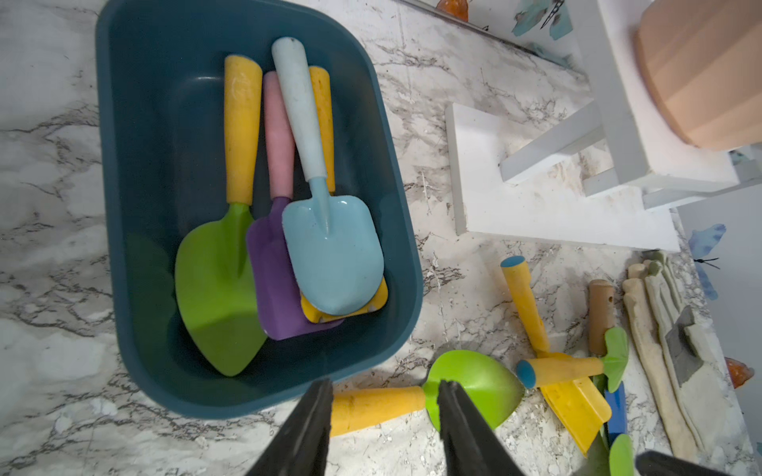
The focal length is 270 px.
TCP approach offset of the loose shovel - 10.9 cm.
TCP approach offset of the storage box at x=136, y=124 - 11.2 cm.
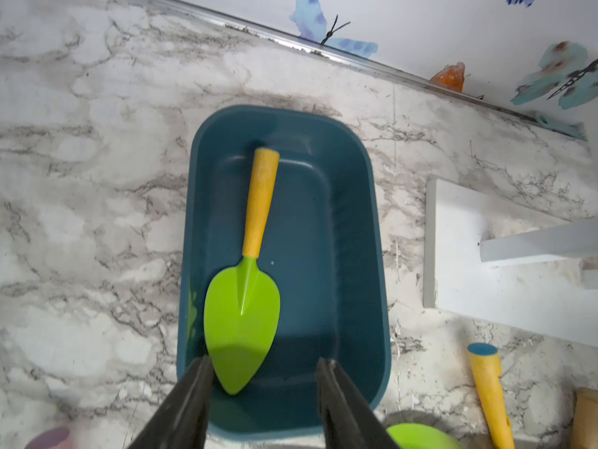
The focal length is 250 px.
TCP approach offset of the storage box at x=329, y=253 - 17.2 cm.
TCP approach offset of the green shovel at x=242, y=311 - 11.8 cm.
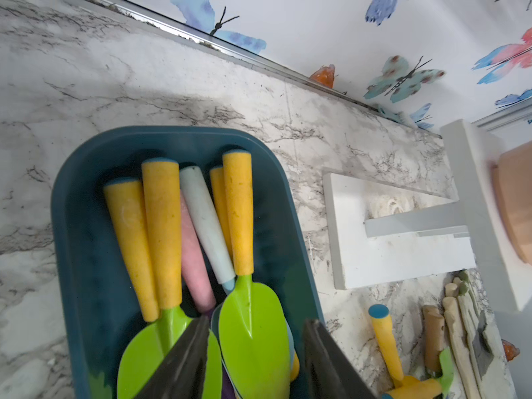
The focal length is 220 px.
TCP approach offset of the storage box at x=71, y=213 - 4.7 cm.
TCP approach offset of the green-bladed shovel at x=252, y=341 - 6.0 cm.
